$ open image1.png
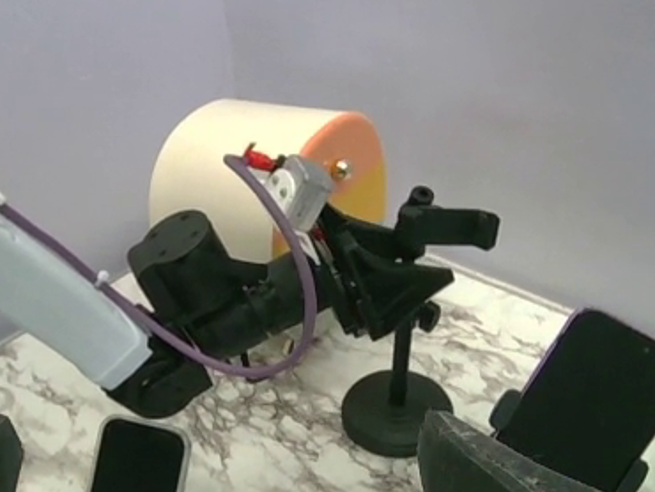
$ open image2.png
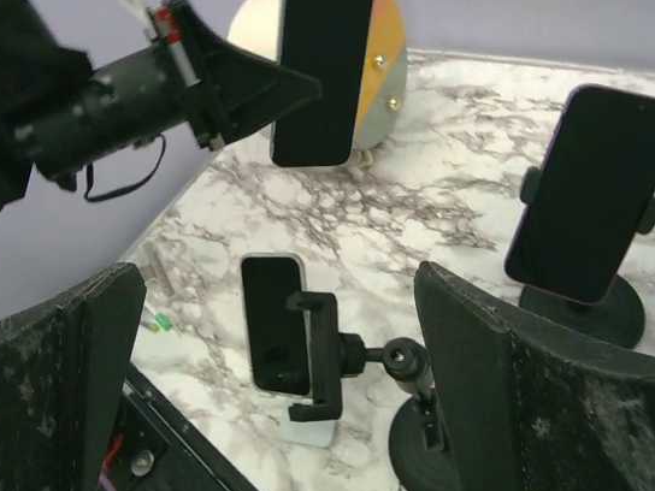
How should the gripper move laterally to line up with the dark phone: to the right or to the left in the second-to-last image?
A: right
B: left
A
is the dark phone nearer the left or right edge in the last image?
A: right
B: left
A
